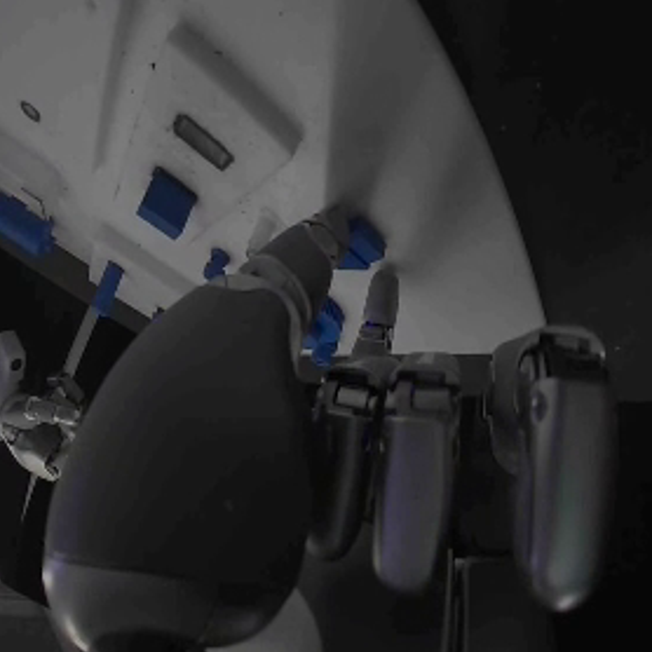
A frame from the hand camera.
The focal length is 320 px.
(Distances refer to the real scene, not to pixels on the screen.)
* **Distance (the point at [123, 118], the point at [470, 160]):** 0.139 m.
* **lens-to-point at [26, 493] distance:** 0.890 m.
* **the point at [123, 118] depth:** 0.109 m.
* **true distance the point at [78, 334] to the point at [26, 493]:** 0.635 m.
